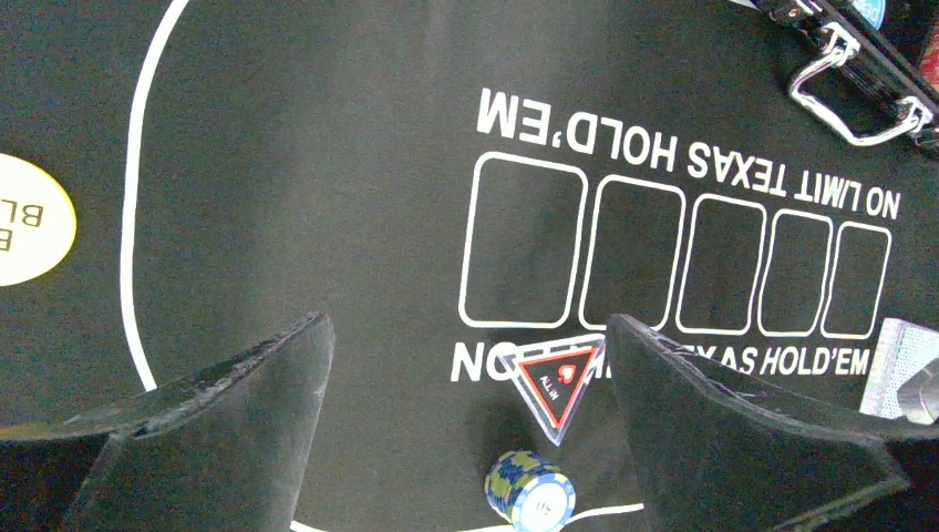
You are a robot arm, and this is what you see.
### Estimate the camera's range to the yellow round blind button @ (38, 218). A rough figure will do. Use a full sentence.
The camera sees the yellow round blind button @ (38, 218) at a depth of 7 in.

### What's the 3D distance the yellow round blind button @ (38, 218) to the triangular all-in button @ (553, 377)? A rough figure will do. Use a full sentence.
The distance from the yellow round blind button @ (38, 218) to the triangular all-in button @ (553, 377) is 10 in.

